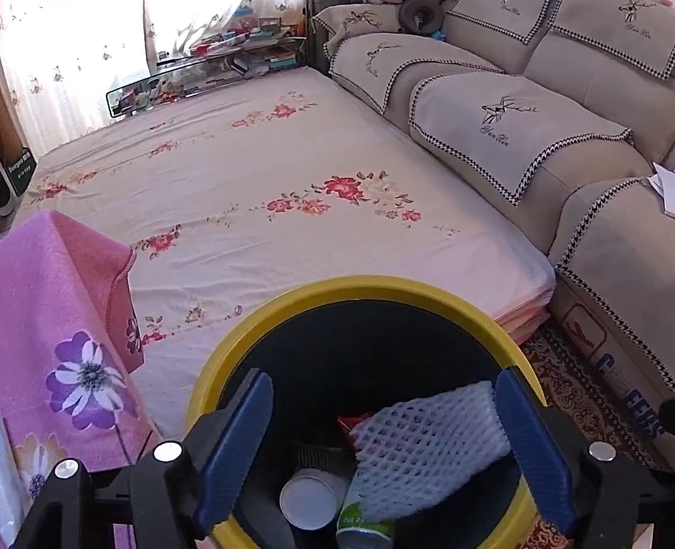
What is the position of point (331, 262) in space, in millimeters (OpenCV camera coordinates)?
(-16, -29, 947)

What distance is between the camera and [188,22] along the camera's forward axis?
1.971m

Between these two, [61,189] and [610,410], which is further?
[61,189]

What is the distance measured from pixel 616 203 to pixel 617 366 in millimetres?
414

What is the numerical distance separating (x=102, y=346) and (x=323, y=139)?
4.338 feet

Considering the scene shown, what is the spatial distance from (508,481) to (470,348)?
0.102 metres

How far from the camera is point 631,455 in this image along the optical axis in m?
0.697

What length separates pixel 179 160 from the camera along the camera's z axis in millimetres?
1384

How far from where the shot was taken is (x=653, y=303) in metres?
0.588

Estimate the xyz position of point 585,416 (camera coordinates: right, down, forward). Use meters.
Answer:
(0.653, 0.383, 0.801)

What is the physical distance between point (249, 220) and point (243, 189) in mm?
173

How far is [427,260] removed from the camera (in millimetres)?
935

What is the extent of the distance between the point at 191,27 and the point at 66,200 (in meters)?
1.513

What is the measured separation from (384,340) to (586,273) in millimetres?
697

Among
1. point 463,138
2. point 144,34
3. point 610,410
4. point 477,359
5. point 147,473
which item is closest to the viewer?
point 147,473

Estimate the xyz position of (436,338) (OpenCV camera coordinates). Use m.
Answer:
(0.076, 0.050, 0.283)

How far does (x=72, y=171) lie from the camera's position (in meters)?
1.474

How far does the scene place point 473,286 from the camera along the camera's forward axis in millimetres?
869

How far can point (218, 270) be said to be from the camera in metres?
0.952

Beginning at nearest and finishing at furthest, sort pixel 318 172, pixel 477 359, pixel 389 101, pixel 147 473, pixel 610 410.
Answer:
pixel 147 473
pixel 477 359
pixel 610 410
pixel 318 172
pixel 389 101

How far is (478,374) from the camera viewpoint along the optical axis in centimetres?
26.0

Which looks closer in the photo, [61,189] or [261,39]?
[61,189]

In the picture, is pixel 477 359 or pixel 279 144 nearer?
pixel 477 359
